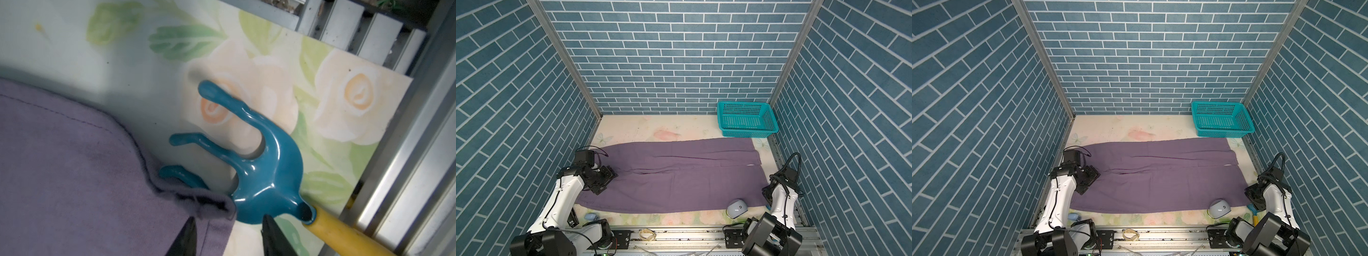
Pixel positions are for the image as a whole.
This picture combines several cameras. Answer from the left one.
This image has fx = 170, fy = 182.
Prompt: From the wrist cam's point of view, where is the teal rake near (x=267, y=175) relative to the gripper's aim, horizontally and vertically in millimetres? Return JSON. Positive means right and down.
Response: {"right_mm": 30, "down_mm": -3}

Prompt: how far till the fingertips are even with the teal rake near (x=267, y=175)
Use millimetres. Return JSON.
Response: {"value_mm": 32}

